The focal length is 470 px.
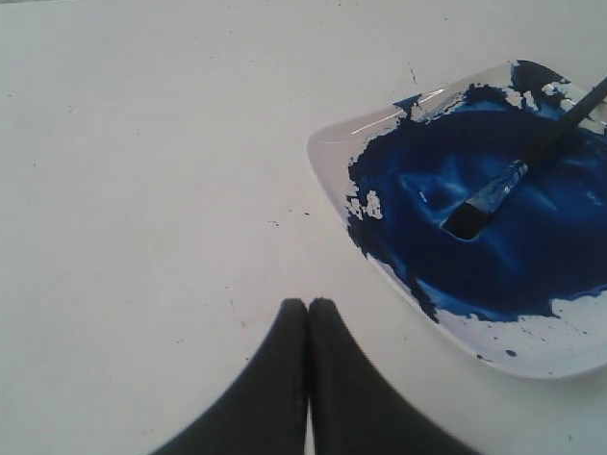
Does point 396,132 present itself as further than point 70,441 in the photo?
Yes

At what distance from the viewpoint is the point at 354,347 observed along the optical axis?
0.300 ft

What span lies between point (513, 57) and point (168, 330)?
1.364 feet

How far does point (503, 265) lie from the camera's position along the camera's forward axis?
0.288m

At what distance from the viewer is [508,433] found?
229mm

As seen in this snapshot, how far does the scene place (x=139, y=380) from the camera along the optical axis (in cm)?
25.5

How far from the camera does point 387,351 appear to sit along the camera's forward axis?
0.258m

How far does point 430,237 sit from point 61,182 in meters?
0.281

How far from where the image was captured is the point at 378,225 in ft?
1.036

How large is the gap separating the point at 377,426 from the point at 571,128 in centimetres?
37.7

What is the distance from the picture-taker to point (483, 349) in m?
0.236

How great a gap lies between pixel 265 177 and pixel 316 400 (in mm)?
282

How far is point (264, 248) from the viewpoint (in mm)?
311

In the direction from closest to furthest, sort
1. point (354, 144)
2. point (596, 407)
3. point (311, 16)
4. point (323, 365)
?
point (323, 365) < point (596, 407) < point (354, 144) < point (311, 16)

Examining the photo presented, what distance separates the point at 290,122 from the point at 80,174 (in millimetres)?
177

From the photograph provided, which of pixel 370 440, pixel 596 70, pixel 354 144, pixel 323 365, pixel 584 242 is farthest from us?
pixel 596 70

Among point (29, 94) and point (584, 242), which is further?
point (29, 94)

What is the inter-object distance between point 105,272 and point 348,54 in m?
0.329

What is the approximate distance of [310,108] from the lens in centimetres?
42.5

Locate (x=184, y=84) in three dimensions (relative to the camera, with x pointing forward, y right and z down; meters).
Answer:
(0.464, -0.118, -0.142)

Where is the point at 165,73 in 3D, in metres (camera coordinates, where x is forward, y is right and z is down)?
(0.481, -0.141, -0.158)

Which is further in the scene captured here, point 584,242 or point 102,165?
point 102,165

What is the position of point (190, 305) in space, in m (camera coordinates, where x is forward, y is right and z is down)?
(0.284, -0.067, 0.046)
